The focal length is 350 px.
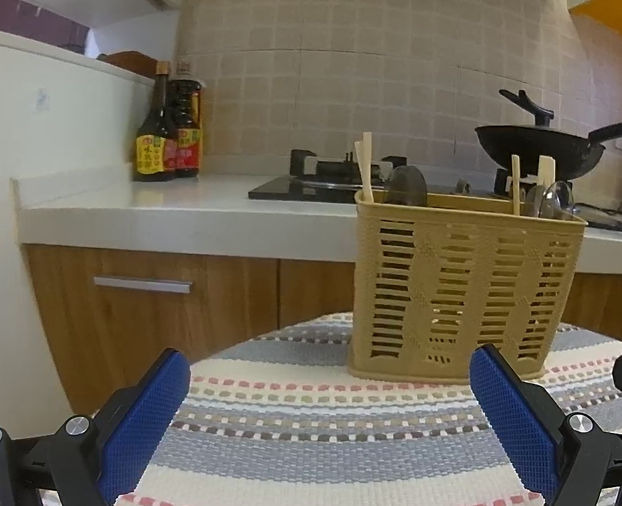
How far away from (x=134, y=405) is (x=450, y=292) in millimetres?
225

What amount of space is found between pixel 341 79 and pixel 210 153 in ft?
1.37

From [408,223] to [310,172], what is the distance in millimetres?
473

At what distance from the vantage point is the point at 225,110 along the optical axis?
0.90 metres

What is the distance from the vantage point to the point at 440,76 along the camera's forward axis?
85.1 cm

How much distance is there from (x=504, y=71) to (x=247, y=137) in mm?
788

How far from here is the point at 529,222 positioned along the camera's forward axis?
216 mm

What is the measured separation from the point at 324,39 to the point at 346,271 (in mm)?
756

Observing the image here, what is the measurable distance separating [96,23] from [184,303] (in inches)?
39.60

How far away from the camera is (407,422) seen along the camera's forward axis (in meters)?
0.23

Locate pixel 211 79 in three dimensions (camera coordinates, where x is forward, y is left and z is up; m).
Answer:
(0.879, 0.289, 0.489)

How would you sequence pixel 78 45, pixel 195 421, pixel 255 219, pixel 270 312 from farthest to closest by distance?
1. pixel 78 45
2. pixel 270 312
3. pixel 255 219
4. pixel 195 421

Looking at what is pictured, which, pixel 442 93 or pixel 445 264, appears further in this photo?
pixel 442 93

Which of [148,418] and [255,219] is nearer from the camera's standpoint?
[148,418]

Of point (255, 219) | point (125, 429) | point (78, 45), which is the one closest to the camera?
point (125, 429)

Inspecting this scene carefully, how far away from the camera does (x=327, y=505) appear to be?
16.2cm

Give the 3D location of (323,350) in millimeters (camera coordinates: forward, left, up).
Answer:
(320, -12, -91)

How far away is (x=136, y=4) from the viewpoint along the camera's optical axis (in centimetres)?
70.0

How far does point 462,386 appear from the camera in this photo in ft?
0.86

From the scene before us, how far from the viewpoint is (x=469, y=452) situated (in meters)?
0.19

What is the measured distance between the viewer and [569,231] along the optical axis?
214 mm

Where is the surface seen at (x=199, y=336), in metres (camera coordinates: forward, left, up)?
(0.430, 0.145, -0.108)
